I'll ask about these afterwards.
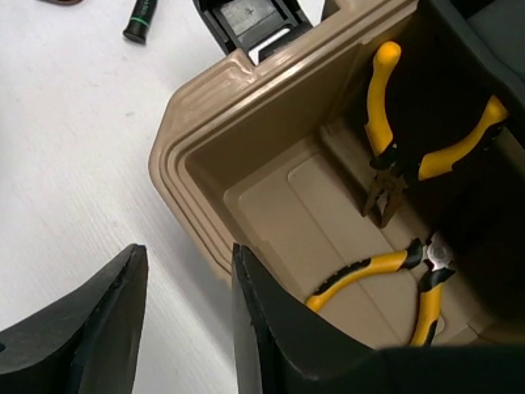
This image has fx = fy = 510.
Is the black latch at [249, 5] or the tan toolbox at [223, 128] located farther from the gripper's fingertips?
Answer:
black latch
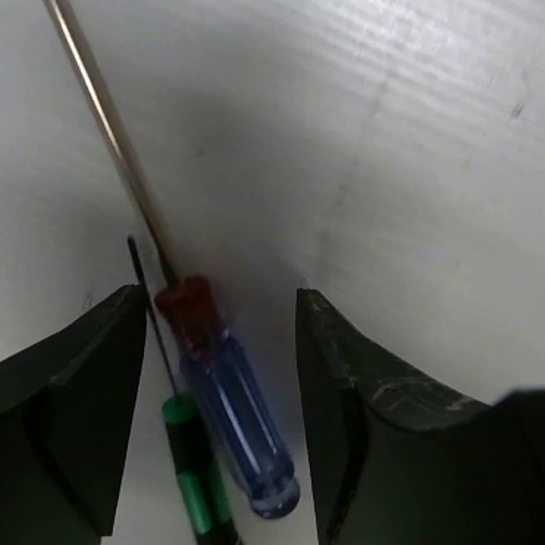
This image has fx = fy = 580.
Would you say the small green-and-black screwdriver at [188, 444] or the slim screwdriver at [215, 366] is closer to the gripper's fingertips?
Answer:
slim screwdriver
